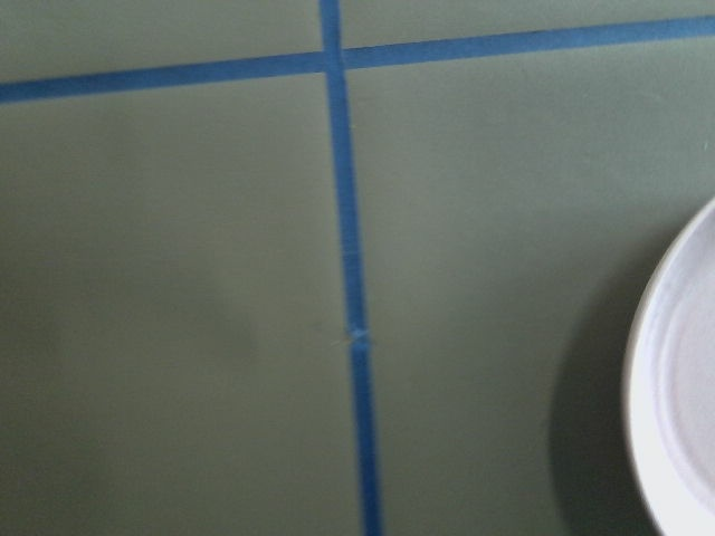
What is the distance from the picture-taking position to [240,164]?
25.1 centimetres

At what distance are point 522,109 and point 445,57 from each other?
4.5 cm

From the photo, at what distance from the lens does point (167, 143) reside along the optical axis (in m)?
0.25

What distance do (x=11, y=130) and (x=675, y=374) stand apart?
1.116 ft

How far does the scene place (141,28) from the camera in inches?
9.74

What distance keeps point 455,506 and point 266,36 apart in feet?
0.81

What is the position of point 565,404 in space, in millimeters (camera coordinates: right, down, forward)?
(103, 67, 259)

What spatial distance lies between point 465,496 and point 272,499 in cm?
9.6

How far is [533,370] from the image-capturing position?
0.846ft

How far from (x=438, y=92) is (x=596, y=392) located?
0.550 ft

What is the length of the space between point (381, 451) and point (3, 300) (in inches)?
7.79

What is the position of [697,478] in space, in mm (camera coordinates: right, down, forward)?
(164, 100, 249)

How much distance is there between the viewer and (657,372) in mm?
249

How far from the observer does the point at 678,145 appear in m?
0.26

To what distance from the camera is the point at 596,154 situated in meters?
0.26

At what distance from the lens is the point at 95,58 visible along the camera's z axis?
0.811 feet

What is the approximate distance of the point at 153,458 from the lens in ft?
0.83

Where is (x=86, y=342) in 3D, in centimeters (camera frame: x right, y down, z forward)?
(-13.2, 3.5, 25.2)
